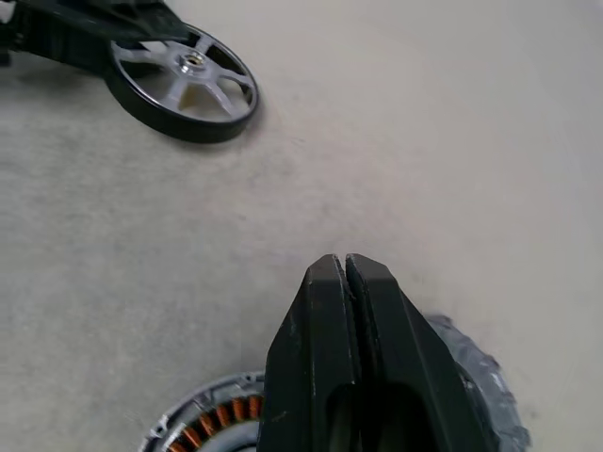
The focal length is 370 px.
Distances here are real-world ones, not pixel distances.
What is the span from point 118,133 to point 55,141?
28mm

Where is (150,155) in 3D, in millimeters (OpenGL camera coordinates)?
(-71, 34, -179)

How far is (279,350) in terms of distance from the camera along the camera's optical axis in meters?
0.06

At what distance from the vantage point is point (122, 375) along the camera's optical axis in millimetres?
132

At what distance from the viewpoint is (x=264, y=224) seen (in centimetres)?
17.7

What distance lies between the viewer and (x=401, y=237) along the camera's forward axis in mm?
194

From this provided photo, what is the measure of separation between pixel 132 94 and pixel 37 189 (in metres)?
0.06

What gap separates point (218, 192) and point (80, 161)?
6.4cm

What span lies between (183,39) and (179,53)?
0.01m

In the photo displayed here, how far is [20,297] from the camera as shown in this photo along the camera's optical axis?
0.443 ft

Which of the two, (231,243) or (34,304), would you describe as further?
(231,243)

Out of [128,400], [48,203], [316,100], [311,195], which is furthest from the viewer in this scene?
[316,100]

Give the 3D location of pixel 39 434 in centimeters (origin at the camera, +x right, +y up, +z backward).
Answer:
(-8.2, -6.6, -11.6)

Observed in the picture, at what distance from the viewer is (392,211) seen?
201mm

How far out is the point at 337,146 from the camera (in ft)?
0.71

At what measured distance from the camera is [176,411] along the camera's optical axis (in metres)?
0.11

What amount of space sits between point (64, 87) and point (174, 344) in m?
0.14

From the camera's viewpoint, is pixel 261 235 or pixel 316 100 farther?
pixel 316 100

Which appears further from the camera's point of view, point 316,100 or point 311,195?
point 316,100

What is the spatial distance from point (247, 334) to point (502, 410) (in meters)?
0.11

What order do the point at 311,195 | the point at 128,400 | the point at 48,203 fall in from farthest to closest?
the point at 311,195
the point at 48,203
the point at 128,400

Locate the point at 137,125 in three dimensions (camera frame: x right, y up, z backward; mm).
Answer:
(-80, 50, -185)

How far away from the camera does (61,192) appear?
0.16 metres
